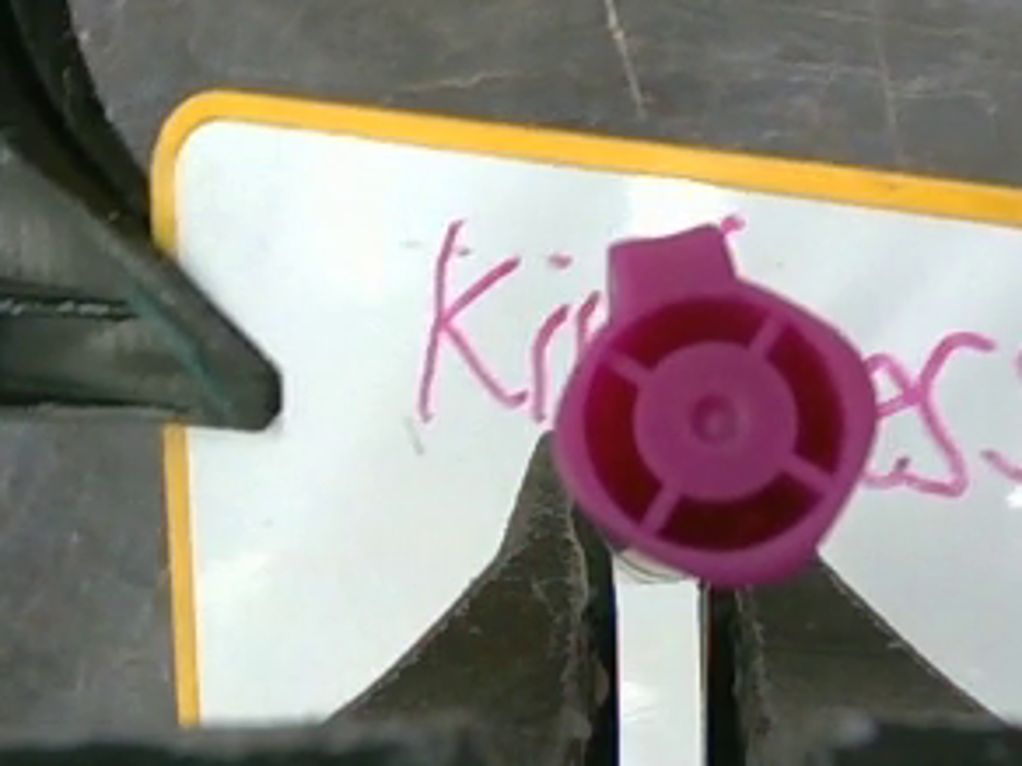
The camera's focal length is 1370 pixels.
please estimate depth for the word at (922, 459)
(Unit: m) 0.227 m
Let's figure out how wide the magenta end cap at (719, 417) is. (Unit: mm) 18 mm
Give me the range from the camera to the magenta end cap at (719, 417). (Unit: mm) 81 mm
